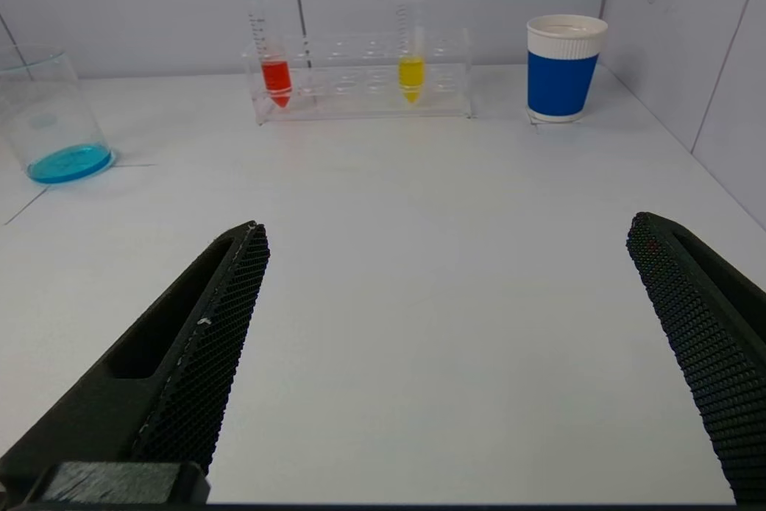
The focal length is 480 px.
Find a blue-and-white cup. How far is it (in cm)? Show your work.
Location: (566, 34)
Edge pixels: (567, 15), (567, 121)
Size in pixels = 121 - 15 = 106 px
Real size ≈ 10.8 cm
Distance from the camera = focal length × real size / size in pixels = 480 × 10.8 / 106 = 48.9 cm
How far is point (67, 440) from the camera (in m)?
0.066
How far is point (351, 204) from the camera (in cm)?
39.7
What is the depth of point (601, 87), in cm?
57.7
